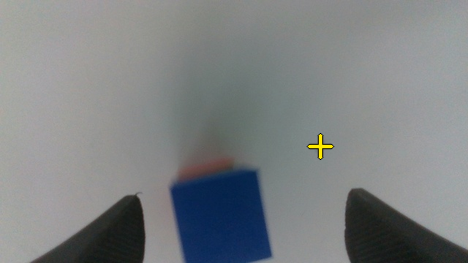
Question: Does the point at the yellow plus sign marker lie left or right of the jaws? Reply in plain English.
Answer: Hmm, right.

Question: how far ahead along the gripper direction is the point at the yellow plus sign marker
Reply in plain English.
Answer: Around 215 mm forward.

